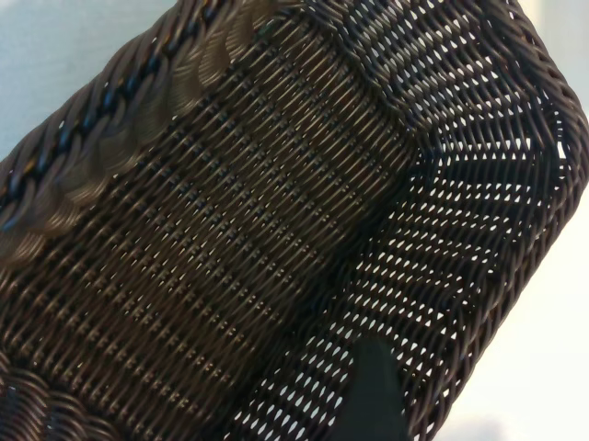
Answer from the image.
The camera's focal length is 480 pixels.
**Question:** 42cm — is the surface at (73, 246) closer than that to the camera?
A. No B. Yes
**Answer:** B. Yes

**Question:** From the camera's viewpoint, is the weave @ (231, 229) closer in than the surface at (514, 354)?
A. Yes B. No
**Answer:** A. Yes

**Question:** what is distance of the surface at (123, 254) to the camera
A. 8.1cm B. 4.7cm C. 13.8cm D. 23.7cm
**Answer:** D. 23.7cm

**Question:** If I drew a straight line from the surface at (34, 32) to the weave @ (231, 229), how long would it be?
A. 9.0cm B. 13.1cm
**Answer:** B. 13.1cm

**Question:** The surface at (77, 317) and the surface at (524, 354): which of them is farther from the lens?
A. the surface at (524, 354) B. the surface at (77, 317)
**Answer:** A. the surface at (524, 354)

**Question:** What's the length of the vector from the surface at (77, 317) to the surface at (123, 254)?
A. 3.6cm B. 16.8cm C. 36.2cm D. 7.8cm
**Answer:** A. 3.6cm

**Question:** Give me the range from the camera to the surface at (34, 32).
A. 96.0cm B. 45.9cm C. 21.9cm
**Answer:** C. 21.9cm

